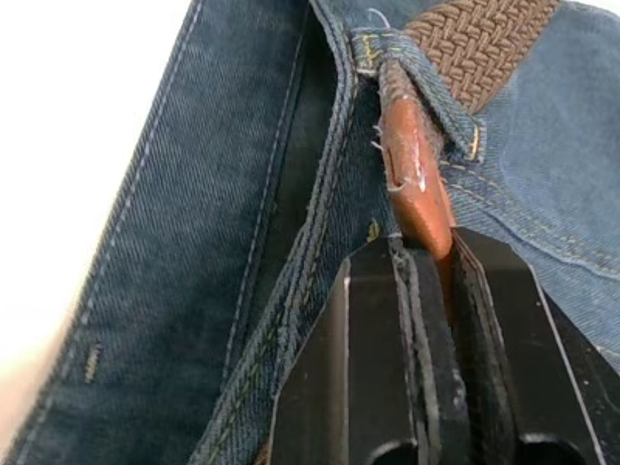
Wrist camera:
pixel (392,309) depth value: 68 millimeters
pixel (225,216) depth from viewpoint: 171 millimeters
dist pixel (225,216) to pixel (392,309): 109 millimeters
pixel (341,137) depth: 124 millimeters
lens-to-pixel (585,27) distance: 263 millimeters
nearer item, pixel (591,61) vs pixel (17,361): Pixel (17,361)
